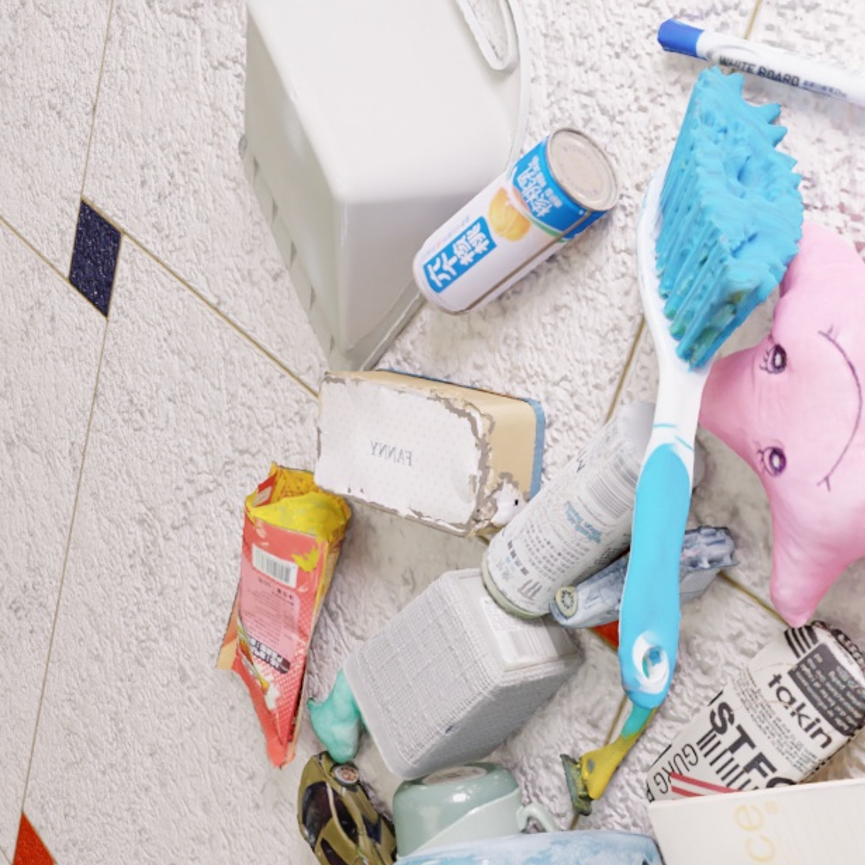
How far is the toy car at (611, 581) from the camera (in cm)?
71.0
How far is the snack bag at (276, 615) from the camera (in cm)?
96.2
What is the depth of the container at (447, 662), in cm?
79.5
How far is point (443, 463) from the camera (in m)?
0.80
